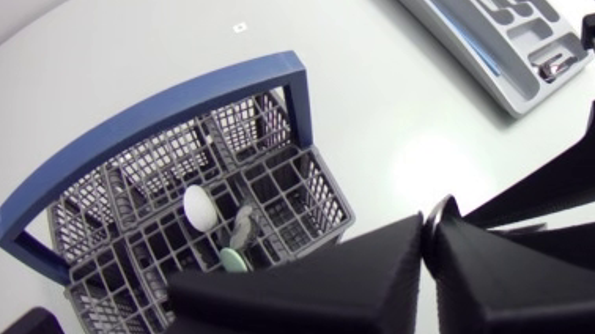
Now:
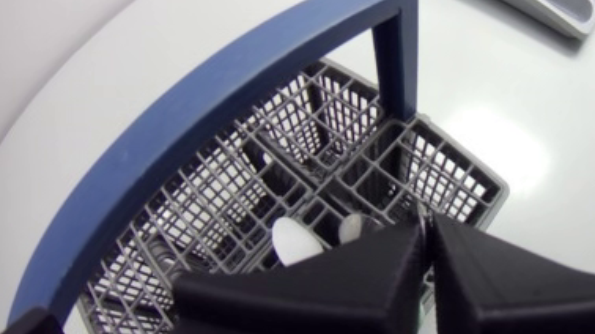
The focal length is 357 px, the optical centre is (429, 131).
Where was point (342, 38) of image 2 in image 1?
[239, 95]
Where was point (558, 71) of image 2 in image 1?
[483, 139]
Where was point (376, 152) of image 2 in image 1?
[274, 163]
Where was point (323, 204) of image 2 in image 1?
[226, 186]
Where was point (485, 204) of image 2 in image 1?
[333, 225]
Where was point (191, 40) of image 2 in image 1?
[189, 16]
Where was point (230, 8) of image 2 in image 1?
out of view
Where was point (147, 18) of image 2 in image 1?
out of view
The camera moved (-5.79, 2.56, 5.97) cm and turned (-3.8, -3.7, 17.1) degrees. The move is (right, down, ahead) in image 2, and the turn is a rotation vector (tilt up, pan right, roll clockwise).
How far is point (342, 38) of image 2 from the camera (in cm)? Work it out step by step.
Match in image 1: (239, 95)
Lens distortion: too large to triangulate
Estimated depth ≈ 9.8 cm
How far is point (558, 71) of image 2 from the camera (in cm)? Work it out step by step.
Match in image 1: (483, 139)
Lens distortion: too large to triangulate
Estimated depth ≈ 39.4 cm
